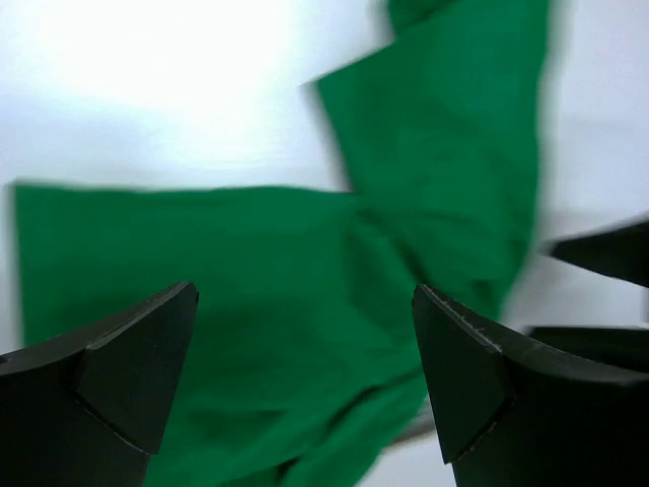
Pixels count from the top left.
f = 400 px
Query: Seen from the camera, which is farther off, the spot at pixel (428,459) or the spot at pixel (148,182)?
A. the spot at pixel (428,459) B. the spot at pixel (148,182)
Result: A. the spot at pixel (428,459)
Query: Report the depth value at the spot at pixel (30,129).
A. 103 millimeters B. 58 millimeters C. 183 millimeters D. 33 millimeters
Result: C. 183 millimeters
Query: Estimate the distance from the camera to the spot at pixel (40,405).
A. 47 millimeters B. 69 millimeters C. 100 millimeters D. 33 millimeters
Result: B. 69 millimeters
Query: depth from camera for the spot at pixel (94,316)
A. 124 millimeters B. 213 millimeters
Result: B. 213 millimeters
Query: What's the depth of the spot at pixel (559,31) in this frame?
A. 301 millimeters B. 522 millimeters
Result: A. 301 millimeters
